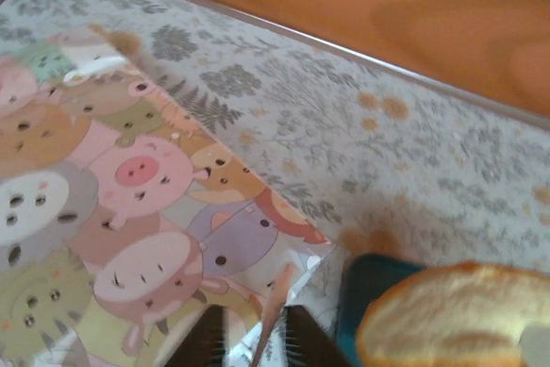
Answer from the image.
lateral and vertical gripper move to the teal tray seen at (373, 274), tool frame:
right 121 millimeters, down 163 millimeters
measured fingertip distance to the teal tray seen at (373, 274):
304 millimeters
